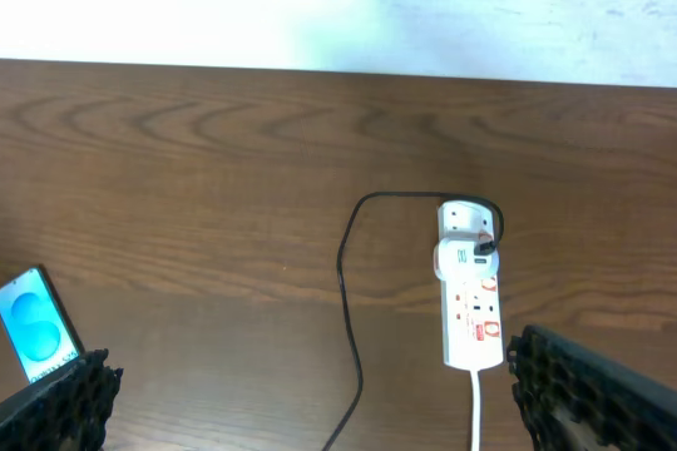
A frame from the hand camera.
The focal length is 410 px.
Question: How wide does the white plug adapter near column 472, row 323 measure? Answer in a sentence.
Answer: Side to side, the width of the white plug adapter near column 472, row 323 is about 67 mm.

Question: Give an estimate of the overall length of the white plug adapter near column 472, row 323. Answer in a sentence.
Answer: Measured along its longest side, the white plug adapter near column 472, row 323 is about 203 mm.

